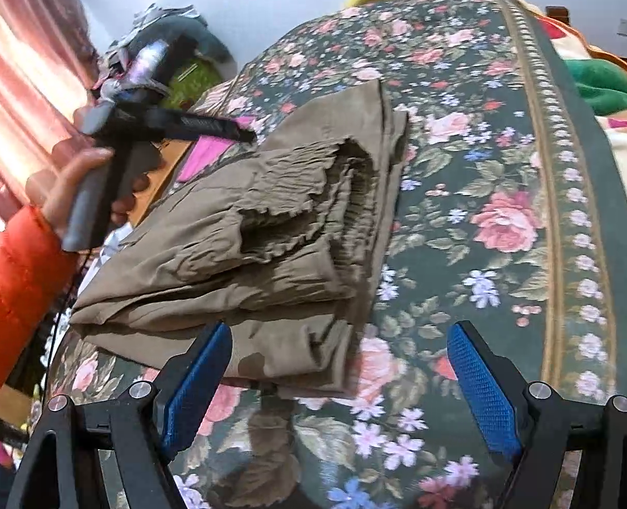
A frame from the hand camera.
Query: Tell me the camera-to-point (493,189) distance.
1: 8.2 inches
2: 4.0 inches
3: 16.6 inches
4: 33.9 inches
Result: 1
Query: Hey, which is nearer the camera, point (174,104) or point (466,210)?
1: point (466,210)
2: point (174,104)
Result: 1
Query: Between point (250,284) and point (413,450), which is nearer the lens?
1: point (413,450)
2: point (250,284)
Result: 1
